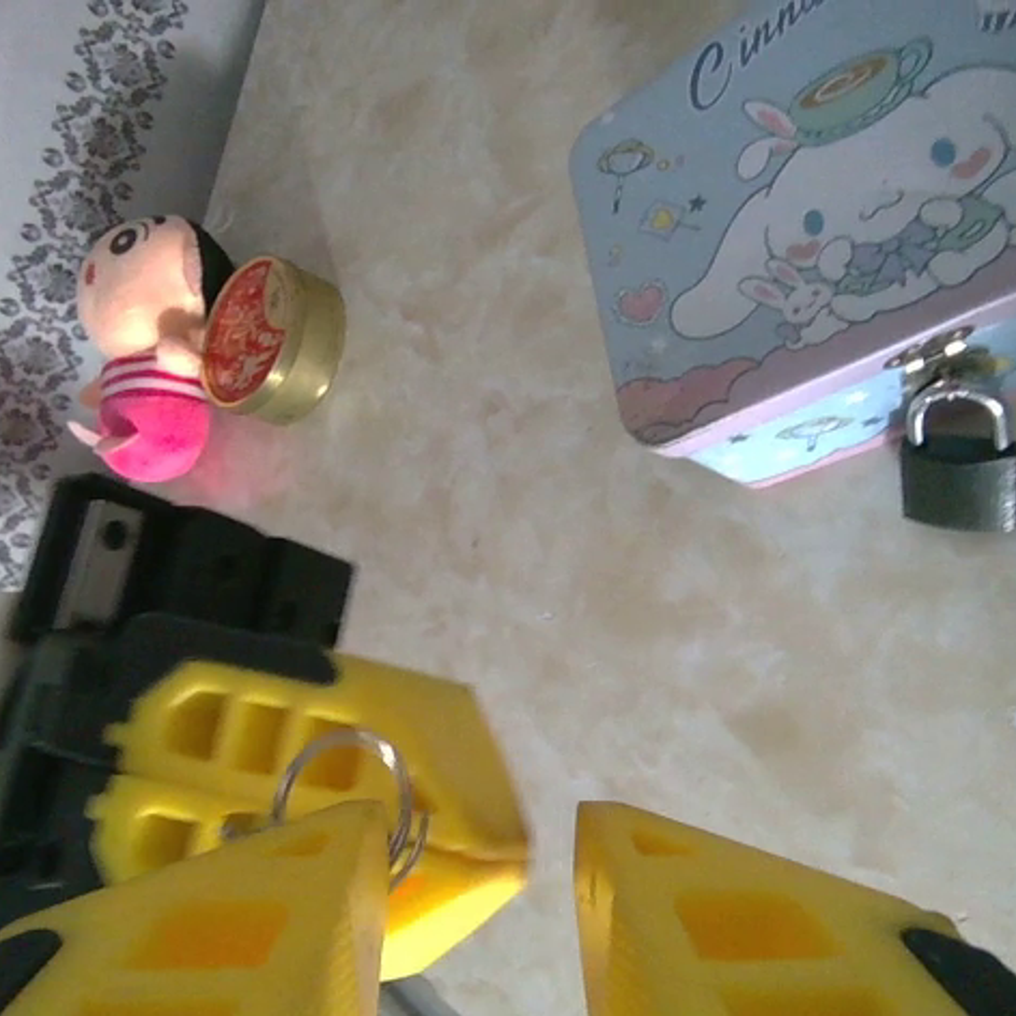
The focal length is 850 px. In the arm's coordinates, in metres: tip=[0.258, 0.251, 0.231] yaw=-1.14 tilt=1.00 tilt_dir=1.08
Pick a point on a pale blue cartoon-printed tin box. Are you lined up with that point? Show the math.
Pale blue cartoon-printed tin box: pixel (821, 240)
Where the gripper would land if it went straight down: (984, 795)
Gap right in the image ≈ 0.000 m
Gap up in the image ≈ 0.151 m
Image right, in the arm's axes = (cos(yaw), sin(yaw)) = (cos(-1.14), sin(-1.14)) = (0.418, -0.909)
Image up, in the arm's axes = (-sin(yaw), cos(yaw)) = (0.909, 0.418)
Move = gap right · image right + gap up · image up = 0.000 · (0.418, -0.909) + 0.151 · (0.909, 0.418) = (0.137, 0.063) m
Goal = tip + move = (0.258, 0.251) + (0.137, 0.063) = (0.395, 0.314) m
Distance to move = √(0.137² + 0.063²) = 0.151 m
Lined up (within 0.02 m)? 0.151 ≥ 0.02, so no
